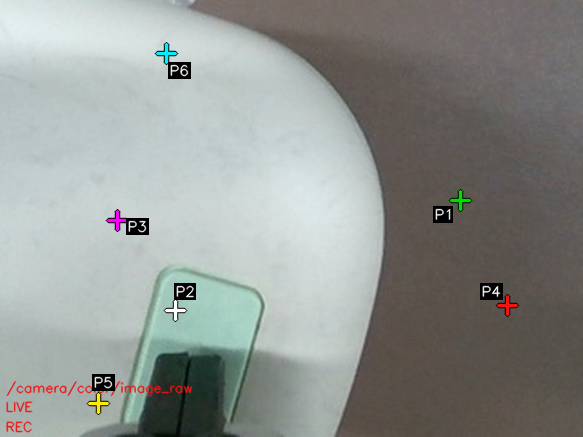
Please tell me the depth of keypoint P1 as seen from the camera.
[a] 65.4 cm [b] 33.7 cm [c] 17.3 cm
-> b
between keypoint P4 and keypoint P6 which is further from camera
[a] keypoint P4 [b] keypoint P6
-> a
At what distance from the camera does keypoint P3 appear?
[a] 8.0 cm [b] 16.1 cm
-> b
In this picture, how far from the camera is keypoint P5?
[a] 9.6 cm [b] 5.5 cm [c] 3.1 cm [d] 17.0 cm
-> d
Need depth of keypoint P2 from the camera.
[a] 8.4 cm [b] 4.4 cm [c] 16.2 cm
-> c
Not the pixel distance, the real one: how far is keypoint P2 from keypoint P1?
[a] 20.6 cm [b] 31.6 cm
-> a
